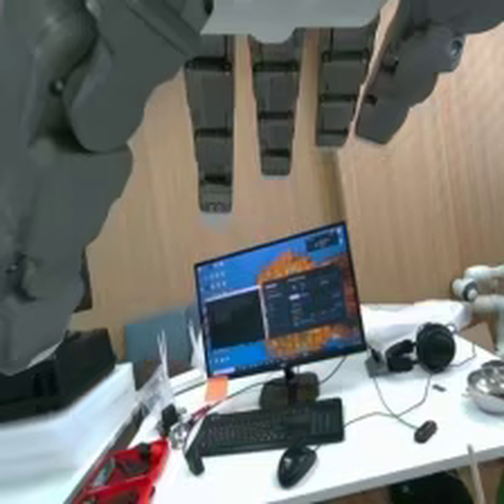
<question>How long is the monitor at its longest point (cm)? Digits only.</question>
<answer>54.7</answer>
